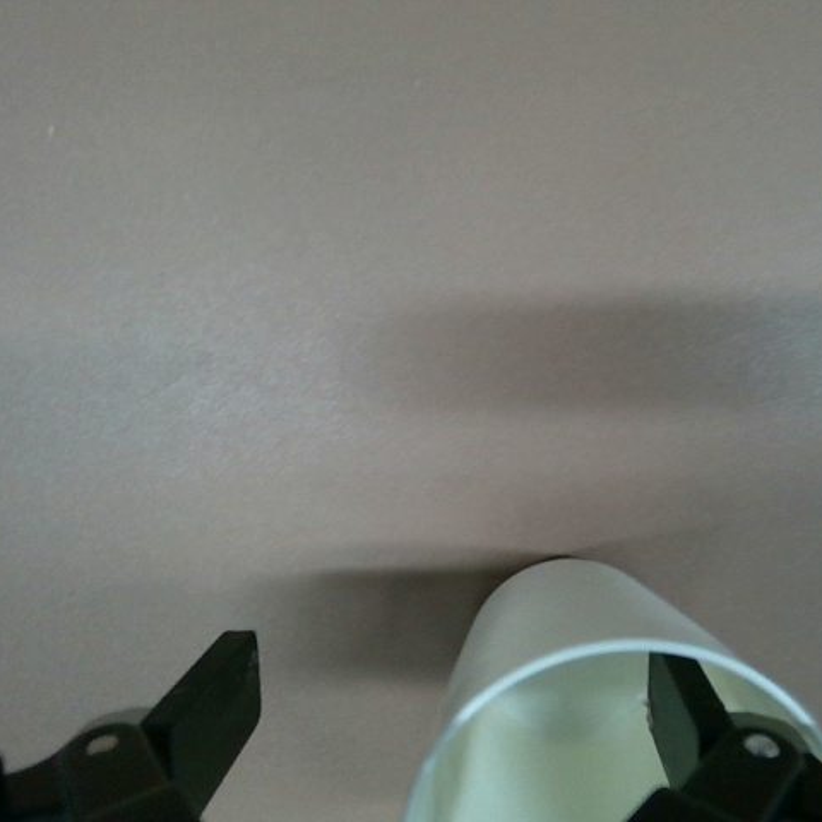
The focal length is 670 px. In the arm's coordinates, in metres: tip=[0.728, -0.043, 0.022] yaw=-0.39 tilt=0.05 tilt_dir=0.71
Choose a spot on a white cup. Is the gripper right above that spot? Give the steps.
White cup: at (545, 740)
Spot straight below the gripper: (453, 669)
Error right in the image ~ 0.025 m
Error up in the image ~ -0.034 m
Image right, in the arm's axes = (cos(yaw), sin(yaw)) = (cos(-0.39), sin(-0.39)) = (0.925, -0.380)
Image up, in the arm's axes = (-sin(yaw), cos(yaw)) = (0.380, 0.925)
Move = error right * image right + error up * image up = 0.025 * (0.925, -0.380) + (-0.034) * (0.380, 0.925) = (0.010, -0.041) m
Goal = tip + move = (0.728, -0.043) + (0.010, -0.041) = (0.738, -0.084) m
Distance to move = sqrt(0.010**2 + (-0.041)**2) = 0.042 m
Lined up (within 0.02 m)? 0.042 >= 0.02, so no
